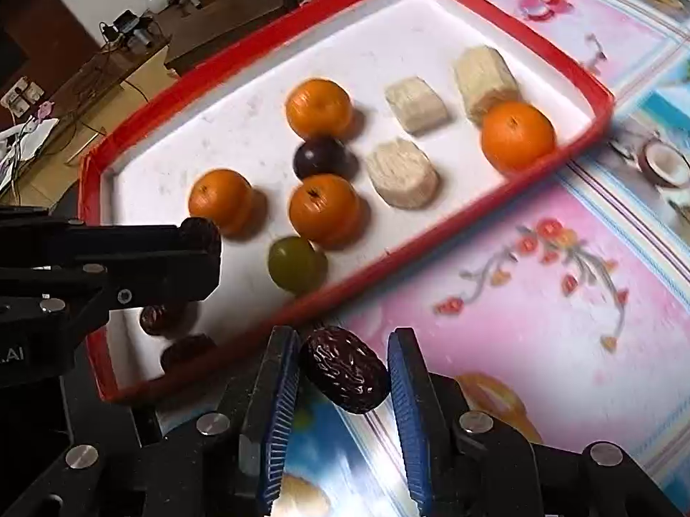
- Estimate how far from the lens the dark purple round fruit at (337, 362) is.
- Somewhere near 0.114 meters.
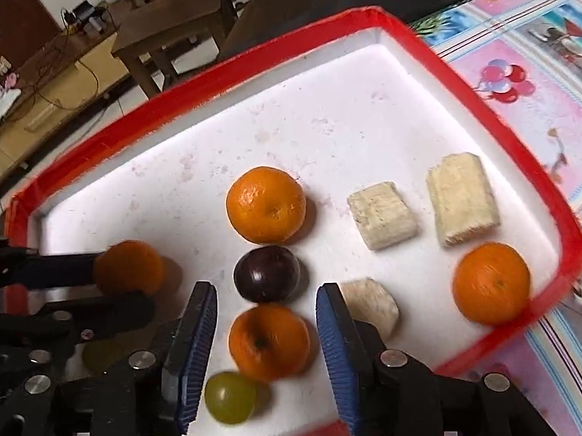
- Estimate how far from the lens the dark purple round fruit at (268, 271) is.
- Somewhere near 0.150 meters.
